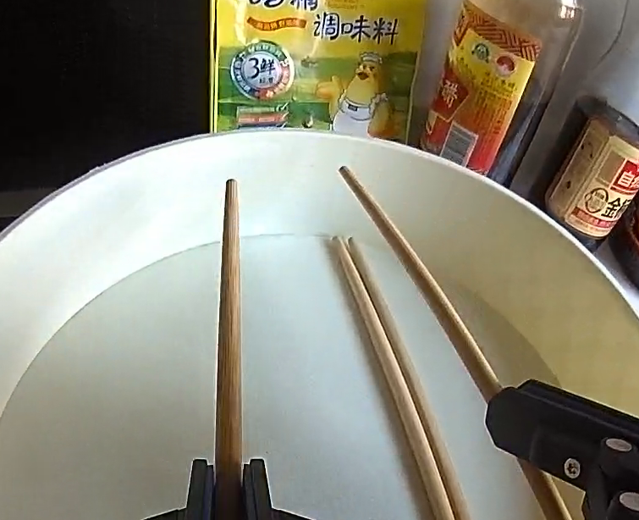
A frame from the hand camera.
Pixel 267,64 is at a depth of 28.8 centimetres.
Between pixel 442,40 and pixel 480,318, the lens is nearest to pixel 480,318.
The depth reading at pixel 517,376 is 22.8 centimetres.
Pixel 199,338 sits 21.0 centimetres from the camera.
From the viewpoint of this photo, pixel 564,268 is 21.9 centimetres away.
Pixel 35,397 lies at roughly 17.7 centimetres from the camera.
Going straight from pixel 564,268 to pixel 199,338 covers 16.6 centimetres.
